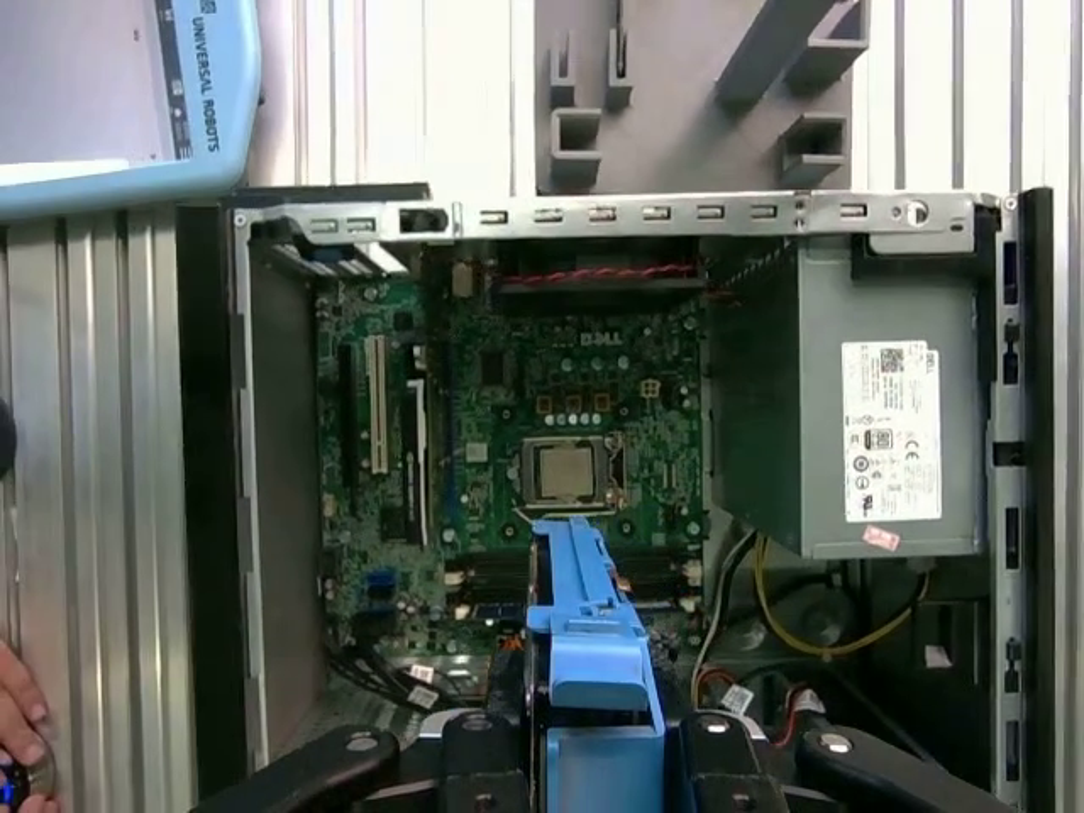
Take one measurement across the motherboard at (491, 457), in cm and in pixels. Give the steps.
True size: about 24.2 cm
Edges: (322, 462), (702, 452)
Size in the image = sqrt((702 - 322)^2 + (462 - 452)^2) = 380 px
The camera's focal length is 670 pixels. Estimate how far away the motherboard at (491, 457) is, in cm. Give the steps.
Distance = focal length * true size / size in the image = 670 * 24.2 / 380 = 42.7 cm
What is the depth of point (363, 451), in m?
0.424
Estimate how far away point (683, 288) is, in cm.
29.0
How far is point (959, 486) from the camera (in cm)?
28.9
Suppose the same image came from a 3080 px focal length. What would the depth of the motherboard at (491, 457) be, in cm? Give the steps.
Distance = focal length * true size / size in the image = 3080 * 24.2 / 380 = 196.1 cm
